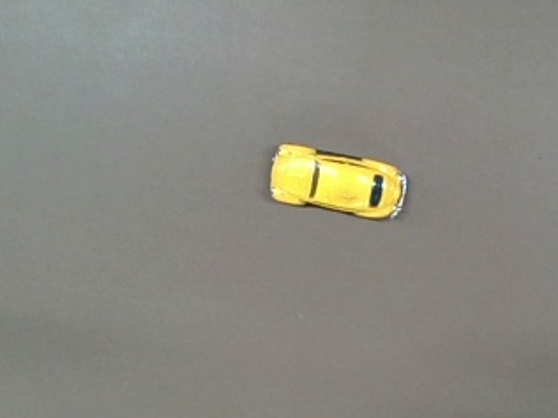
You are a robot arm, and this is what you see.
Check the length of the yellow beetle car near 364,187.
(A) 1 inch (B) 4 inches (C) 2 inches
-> B
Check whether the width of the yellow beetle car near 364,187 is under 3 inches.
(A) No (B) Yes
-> B
